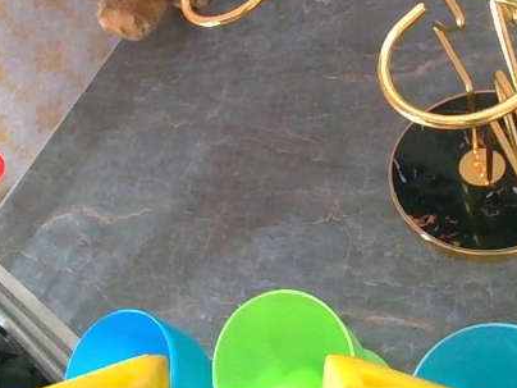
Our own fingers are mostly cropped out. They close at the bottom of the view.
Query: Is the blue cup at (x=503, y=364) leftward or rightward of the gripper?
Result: right
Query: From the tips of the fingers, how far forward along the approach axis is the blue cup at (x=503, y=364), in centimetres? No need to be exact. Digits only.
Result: 13
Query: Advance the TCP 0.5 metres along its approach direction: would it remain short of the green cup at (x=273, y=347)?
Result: No
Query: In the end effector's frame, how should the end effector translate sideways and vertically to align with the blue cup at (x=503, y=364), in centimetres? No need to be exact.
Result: right by 14, down by 13
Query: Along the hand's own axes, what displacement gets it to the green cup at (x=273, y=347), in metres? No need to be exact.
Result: right by 0.02, down by 0.16, forward by 0.18
